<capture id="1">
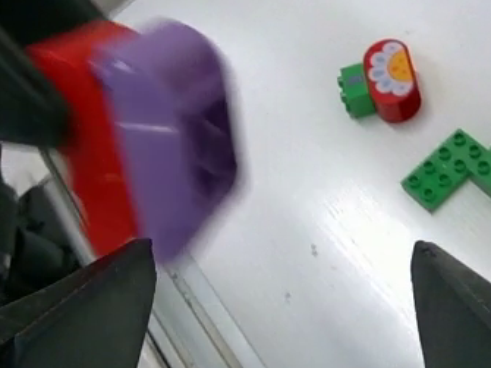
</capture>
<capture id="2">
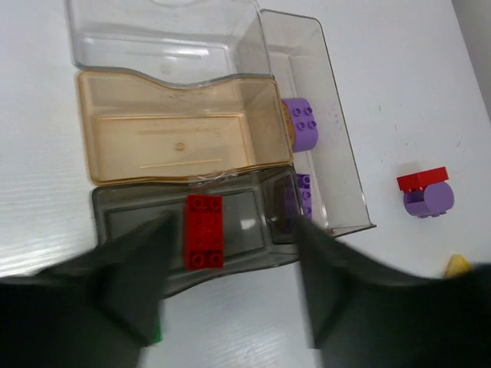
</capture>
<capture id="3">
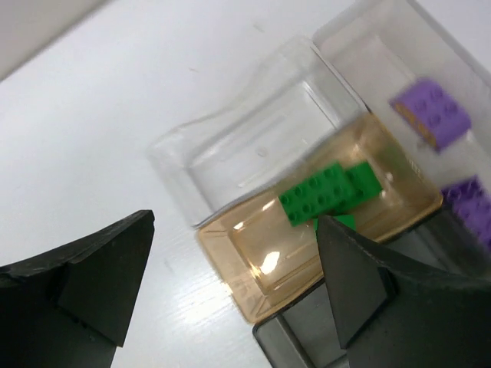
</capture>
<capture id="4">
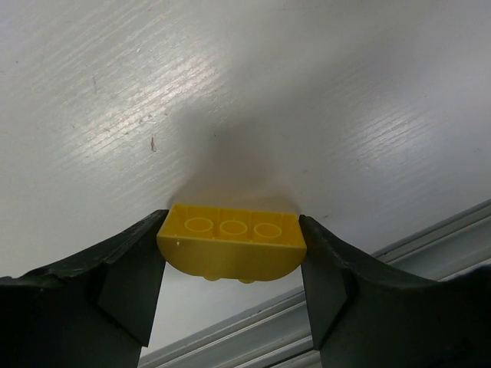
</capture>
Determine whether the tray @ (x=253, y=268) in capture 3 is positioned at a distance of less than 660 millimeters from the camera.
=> Yes
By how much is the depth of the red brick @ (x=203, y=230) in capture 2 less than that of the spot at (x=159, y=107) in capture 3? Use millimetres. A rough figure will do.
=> 84 millimeters
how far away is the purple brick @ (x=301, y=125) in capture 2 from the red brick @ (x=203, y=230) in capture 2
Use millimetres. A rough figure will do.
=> Approx. 160 millimeters
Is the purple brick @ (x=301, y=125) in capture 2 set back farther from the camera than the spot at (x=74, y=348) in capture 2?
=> Yes
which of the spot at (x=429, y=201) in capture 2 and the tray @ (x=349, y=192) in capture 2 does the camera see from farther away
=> The spot at (x=429, y=201) in capture 2
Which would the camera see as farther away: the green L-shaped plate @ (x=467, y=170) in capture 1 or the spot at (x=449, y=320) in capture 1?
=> The green L-shaped plate @ (x=467, y=170) in capture 1
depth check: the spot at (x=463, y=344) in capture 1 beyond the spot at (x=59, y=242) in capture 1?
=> No
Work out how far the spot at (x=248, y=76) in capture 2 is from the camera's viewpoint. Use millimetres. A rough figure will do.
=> Approx. 261 millimeters
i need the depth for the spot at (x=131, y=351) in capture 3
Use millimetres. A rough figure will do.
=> Approx. 303 millimeters
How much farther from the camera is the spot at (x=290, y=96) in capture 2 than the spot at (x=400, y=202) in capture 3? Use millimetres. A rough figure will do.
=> 96 millimeters
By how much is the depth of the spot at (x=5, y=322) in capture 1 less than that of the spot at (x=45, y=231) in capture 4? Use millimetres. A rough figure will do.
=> 68 millimeters
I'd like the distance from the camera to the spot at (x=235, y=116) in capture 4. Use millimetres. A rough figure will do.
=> Approx. 140 millimeters
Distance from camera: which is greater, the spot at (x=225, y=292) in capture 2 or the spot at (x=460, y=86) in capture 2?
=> The spot at (x=460, y=86) in capture 2
